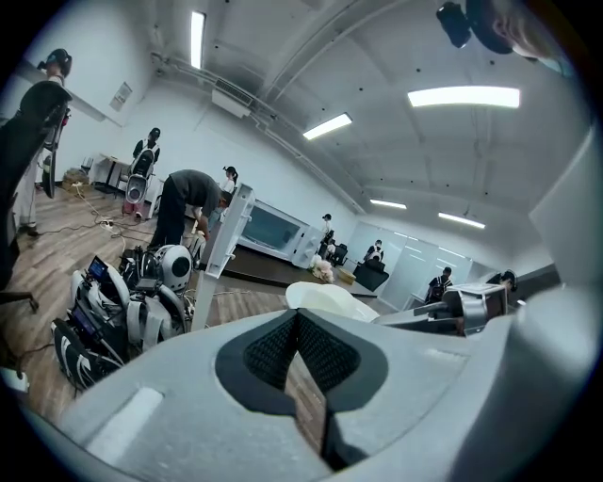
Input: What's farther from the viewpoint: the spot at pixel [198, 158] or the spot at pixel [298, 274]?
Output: The spot at pixel [198, 158].
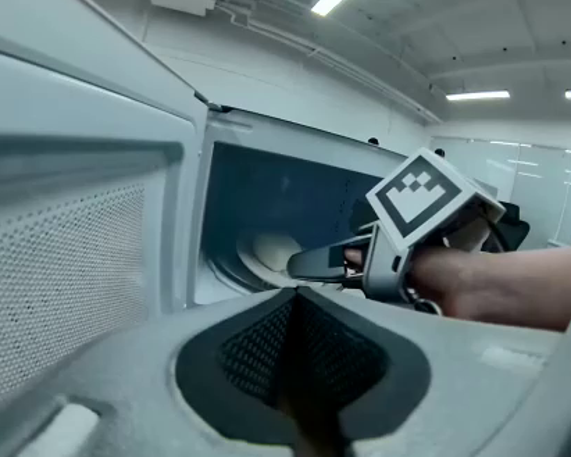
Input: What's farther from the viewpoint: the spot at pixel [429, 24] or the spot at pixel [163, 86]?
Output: The spot at pixel [429, 24].
